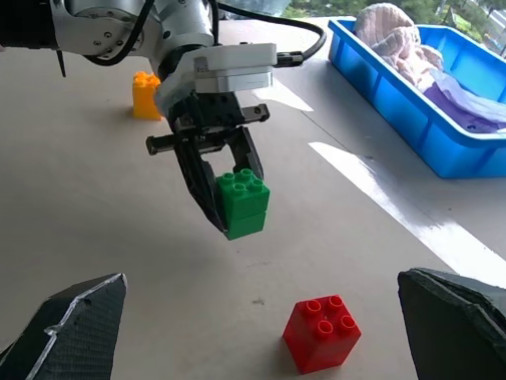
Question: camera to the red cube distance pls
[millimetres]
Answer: Estimated at 215 mm.

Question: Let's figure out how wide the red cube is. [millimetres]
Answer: 43 mm wide.

